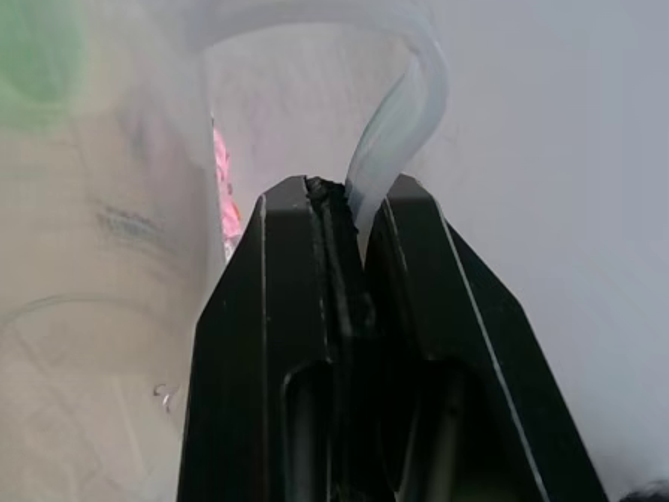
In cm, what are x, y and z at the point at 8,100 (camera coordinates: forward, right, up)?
(14.2, -8.4, 3.9)

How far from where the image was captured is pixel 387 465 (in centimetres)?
6.7

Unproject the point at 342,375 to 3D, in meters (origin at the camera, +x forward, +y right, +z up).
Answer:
(0.061, 0.001, -0.013)

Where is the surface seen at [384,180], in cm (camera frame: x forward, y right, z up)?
(7.3, 0.6, 0.9)

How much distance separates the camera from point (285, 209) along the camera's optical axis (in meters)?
0.07

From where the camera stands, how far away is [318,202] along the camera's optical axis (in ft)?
0.24

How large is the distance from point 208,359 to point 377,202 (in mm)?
28

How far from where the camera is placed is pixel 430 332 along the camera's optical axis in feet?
0.19

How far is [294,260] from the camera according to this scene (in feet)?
0.21

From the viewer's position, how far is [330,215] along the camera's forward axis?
73mm

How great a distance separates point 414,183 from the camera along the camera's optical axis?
0.248 feet

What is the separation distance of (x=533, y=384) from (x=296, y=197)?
1.36 inches

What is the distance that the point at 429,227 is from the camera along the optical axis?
2.74 inches

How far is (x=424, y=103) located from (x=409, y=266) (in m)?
0.02

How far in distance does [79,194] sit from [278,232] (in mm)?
101

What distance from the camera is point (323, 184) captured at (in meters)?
0.08
